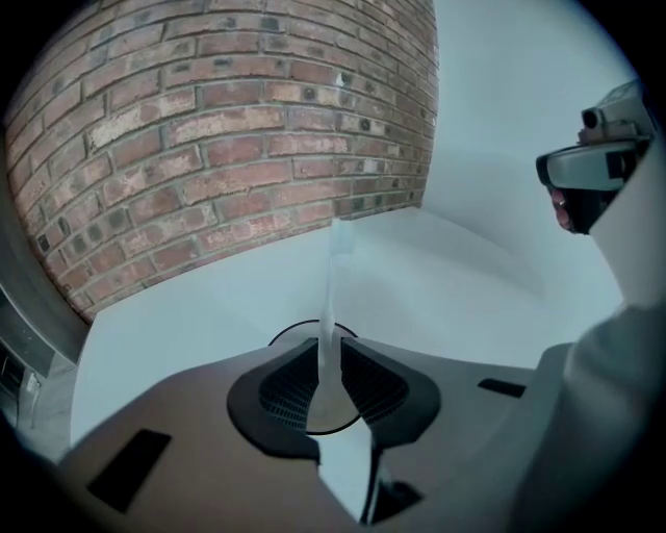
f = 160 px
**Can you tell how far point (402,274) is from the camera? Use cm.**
31.9 cm.

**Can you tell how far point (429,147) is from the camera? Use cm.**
53.6 cm.

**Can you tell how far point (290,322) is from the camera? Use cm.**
22.7 cm.

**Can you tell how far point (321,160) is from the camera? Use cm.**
34.9 cm.

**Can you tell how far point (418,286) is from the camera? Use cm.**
29.2 cm.

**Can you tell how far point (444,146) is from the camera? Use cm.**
51.0 cm.

